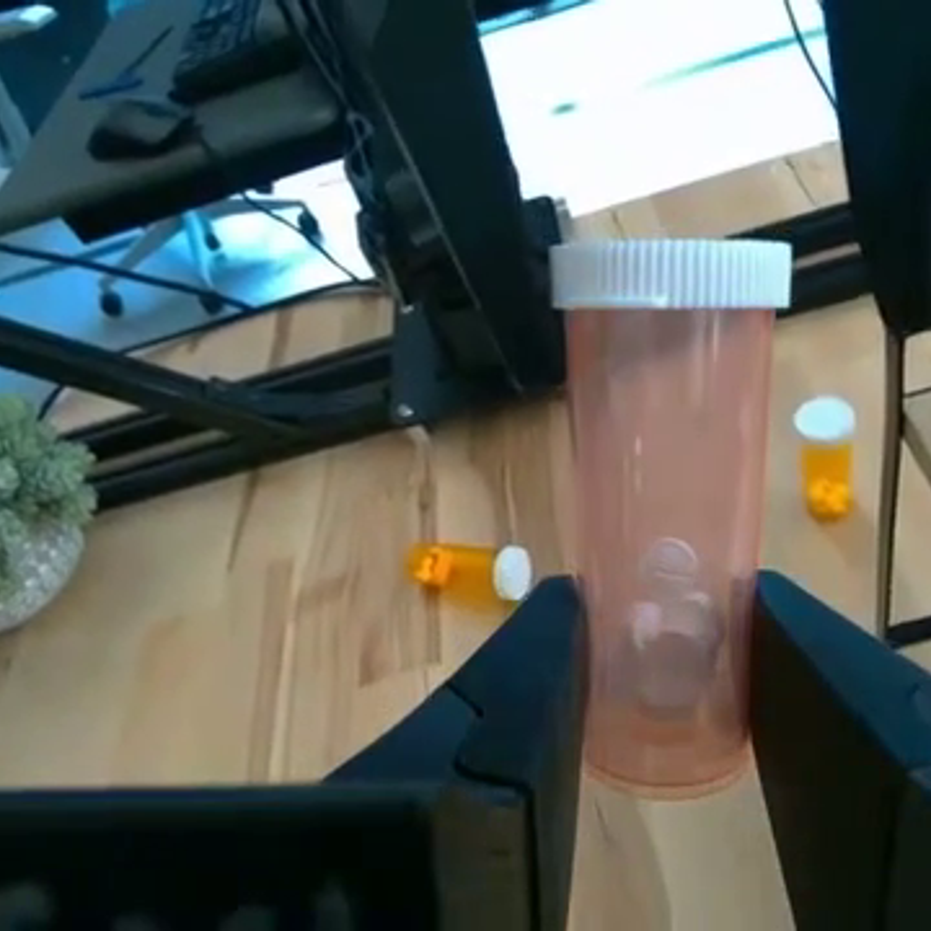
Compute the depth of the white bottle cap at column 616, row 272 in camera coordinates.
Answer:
The distance between the lens and the white bottle cap at column 616, row 272 is 8.8 cm.
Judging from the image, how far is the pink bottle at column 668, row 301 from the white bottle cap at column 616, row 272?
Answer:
The pink bottle at column 668, row 301 and the white bottle cap at column 616, row 272 sit about 0.6 cm from each other.
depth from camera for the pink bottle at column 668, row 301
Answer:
The depth of the pink bottle at column 668, row 301 is 8.8 cm.
